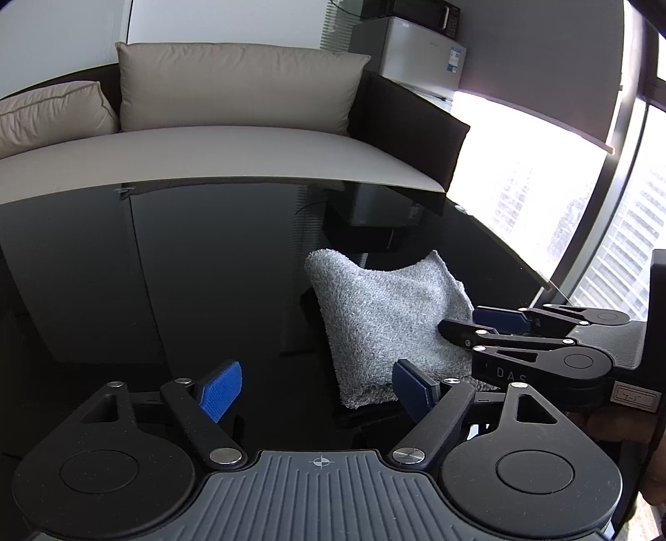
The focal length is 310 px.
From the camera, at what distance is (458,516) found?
0.139 ft

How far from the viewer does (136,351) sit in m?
0.195

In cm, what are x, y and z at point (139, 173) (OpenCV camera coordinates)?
(-37.4, -24.7, 53.3)

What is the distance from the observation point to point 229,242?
318 mm

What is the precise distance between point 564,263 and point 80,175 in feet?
5.011

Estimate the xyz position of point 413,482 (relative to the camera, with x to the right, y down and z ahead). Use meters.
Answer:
(0.019, 0.038, 0.052)

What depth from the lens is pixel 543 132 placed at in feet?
2.930

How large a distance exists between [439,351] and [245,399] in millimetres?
138

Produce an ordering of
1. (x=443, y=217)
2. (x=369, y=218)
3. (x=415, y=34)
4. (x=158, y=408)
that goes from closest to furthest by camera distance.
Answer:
(x=158, y=408), (x=369, y=218), (x=443, y=217), (x=415, y=34)

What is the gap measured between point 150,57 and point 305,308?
1.174m

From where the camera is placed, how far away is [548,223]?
3.224 ft

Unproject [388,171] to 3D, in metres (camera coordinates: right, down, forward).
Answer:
(0.188, -0.329, 0.785)

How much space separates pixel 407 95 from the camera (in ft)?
2.974

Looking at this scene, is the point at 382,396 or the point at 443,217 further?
the point at 443,217

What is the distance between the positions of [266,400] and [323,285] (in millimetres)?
92

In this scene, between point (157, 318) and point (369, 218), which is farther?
point (369, 218)

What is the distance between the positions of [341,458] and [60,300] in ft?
0.952

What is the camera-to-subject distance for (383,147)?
1093 millimetres

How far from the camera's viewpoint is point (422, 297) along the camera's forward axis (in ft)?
0.792

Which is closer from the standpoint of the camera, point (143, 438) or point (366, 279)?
point (143, 438)

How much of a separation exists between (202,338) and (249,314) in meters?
0.043

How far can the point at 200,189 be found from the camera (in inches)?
16.43

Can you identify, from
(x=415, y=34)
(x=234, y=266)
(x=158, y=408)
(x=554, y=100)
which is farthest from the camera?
(x=415, y=34)
